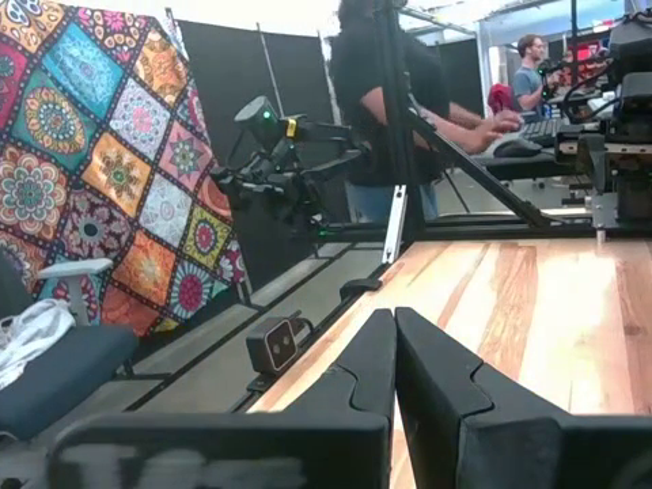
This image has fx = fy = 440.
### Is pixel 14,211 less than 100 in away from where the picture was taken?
yep

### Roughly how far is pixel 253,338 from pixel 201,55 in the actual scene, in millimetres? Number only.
2573

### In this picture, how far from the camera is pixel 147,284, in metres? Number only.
2.25

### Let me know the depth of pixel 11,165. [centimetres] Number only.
175

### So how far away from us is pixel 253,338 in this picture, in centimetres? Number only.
45

